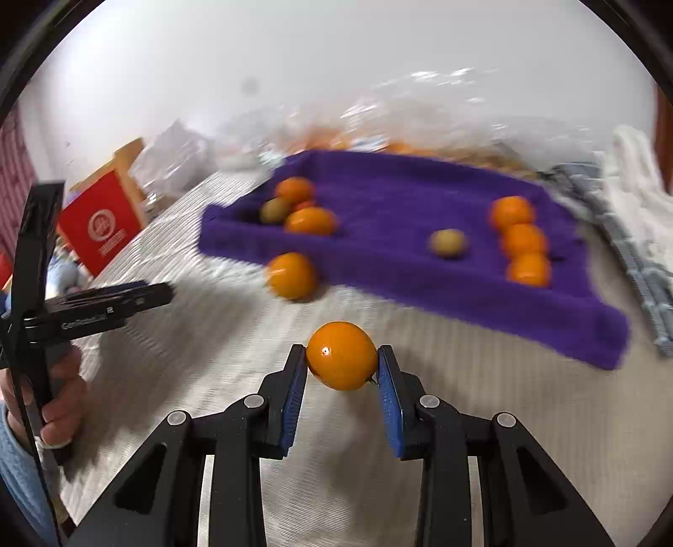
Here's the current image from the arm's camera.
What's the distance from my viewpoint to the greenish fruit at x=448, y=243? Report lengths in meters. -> 0.19 meters
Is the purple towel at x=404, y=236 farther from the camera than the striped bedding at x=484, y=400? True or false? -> True
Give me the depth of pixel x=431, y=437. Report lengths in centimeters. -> 6 centimeters
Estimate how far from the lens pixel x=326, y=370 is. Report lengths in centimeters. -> 10 centimeters
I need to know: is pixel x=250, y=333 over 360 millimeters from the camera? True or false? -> False
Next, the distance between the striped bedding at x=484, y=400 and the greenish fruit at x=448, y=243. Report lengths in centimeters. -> 12 centimeters
